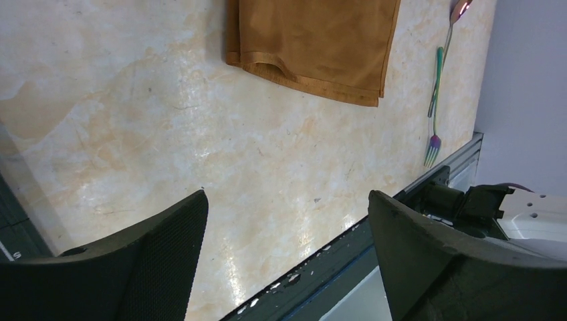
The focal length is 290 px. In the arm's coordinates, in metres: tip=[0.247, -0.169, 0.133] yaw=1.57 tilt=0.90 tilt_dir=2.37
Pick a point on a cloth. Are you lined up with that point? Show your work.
Cloth: pixel (309, 43)
Where the gripper would land if lowered straight down: (191, 153)
Gap right in the picture ≈ 0.128 m
Gap up in the picture ≈ 0.094 m
Picture right, in the arm's axes = (cos(yaw), sin(yaw)) = (cos(1.57), sin(1.57)) = (0.001, 1.000)
Picture up, in the arm's axes = (-sin(yaw), cos(yaw)) = (-1.000, 0.001)
Move = gap right × picture right + gap up × picture up = 0.128 × (0.001, 1.000) + 0.094 × (-1.000, 0.001) = (-0.094, 0.128) m
Target = tip + move = (0.247, -0.169) + (-0.094, 0.128) = (0.153, -0.041) m
Distance to move = √((-0.094)² + 0.128²) = 0.159 m
Lined up (within 0.02 m)? 0.159 ≥ 0.02, so no
